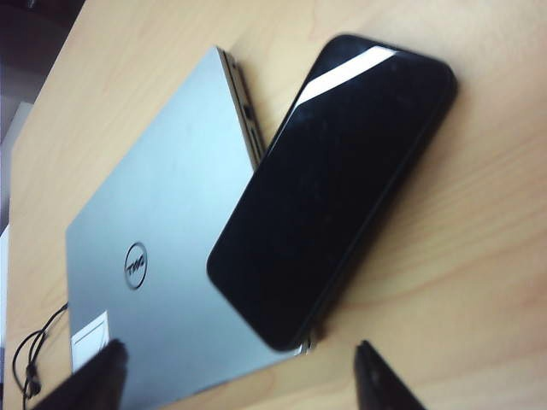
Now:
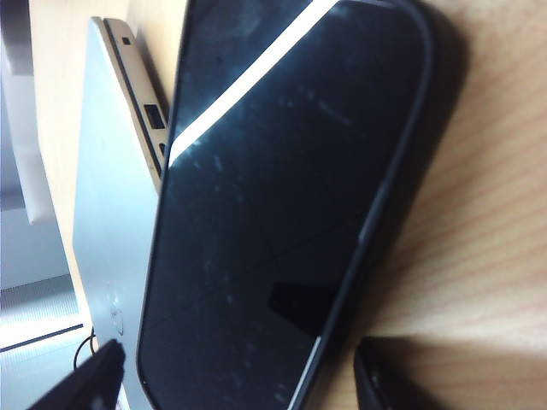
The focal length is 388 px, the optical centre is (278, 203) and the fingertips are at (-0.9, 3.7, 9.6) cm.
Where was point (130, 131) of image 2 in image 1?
[235, 116]
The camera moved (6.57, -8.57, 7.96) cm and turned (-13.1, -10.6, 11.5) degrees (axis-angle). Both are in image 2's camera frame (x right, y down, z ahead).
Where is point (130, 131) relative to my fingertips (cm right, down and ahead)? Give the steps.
In image 1: (235, 116)
Lens distortion: small
With the camera's turn undone = (235, 116) rotated by (13.1, 10.6, -11.5) degrees = (279, 22)
Parallax in x = 279 − 130 = 149 px
Pixels from centre = 279 − 278 = 1 px
Depth = (focal length × move right − pixels from centre × move ahead) / parallax = (388 × 6.57 − 1 × 7.96) / 149 = (2549.16 − 7.96) / 149 = 2541.2 / 149 = 17.1 cm
Right of the camera = (x − centre x) × depth / focal length = (130 − 278) × 17.1 / 388 = -6.5 cm
Down from the camera = (y − centre y) × depth / focal length = (131 − 203) × 17.1 / 388 = -3.2 cm
From the fingertips = (right, down, depth) − fingertips = (-6.5, -3.2, 17.1) − (-0.9, 3.7, 9.6) = (-5.6, -6.9, 7.5) cm
Is that point where the fingertips would close? no
